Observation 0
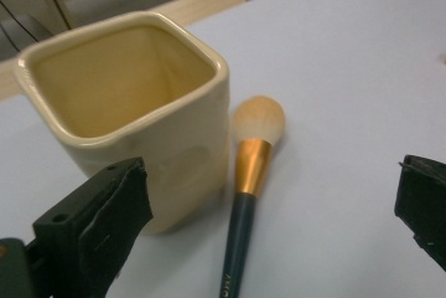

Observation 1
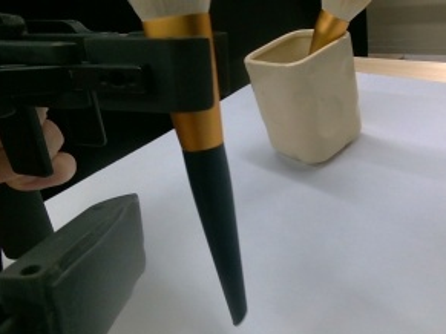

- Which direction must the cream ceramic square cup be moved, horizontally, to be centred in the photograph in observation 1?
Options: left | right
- left
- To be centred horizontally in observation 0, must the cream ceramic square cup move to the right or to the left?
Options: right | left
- right
